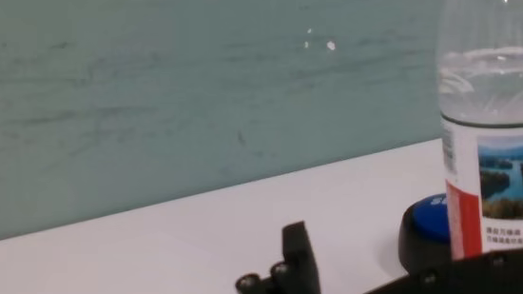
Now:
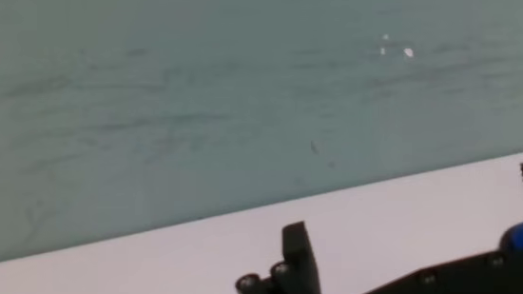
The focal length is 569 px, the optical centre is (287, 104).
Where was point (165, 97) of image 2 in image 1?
[92, 90]
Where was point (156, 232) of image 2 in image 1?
[85, 224]
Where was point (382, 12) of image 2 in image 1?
[305, 8]
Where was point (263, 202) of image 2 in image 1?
[193, 192]
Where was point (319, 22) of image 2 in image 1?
[244, 17]
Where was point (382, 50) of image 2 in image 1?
[306, 44]
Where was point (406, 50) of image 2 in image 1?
[329, 44]
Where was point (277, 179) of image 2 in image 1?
[206, 169]
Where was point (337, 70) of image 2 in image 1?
[263, 64]
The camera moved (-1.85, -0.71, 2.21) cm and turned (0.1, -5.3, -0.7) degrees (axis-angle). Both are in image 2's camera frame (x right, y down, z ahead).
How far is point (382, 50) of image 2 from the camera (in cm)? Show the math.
Same point in image 1: (306, 44)
Lens distortion: small
With the camera's turn undone = (306, 44) rotated by (-0.1, 5.3, 0.7) degrees = (360, 45)
Parallax in x = 360 - 382 = -22 px
Pixels from centre = 360 - 287 = 73 px
Depth = (focal length × move right - pixels from centre × move ahead) / parallax = (569 × (-1.85) - 73 × 2.21) / (-22) = (-1052.65 - 161.33) / (-22) = -1213.98 / (-22) = 55.2 cm
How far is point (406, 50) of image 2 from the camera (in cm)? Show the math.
Same point in image 1: (329, 44)
Lens distortion: small
With the camera's turn undone = (329, 44) rotated by (-0.1, 5.3, 0.7) degrees = (383, 45)
Parallax in x = 383 - 406 = -23 px
Pixels from centre = 383 - 287 = 96 px
Depth = (focal length × move right - pixels from centre × move ahead) / parallax = (569 × (-1.85) - 96 × 2.21) / (-23) = (-1052.65 - 212.16) / (-23) = -1264.81 / (-23) = 55.0 cm
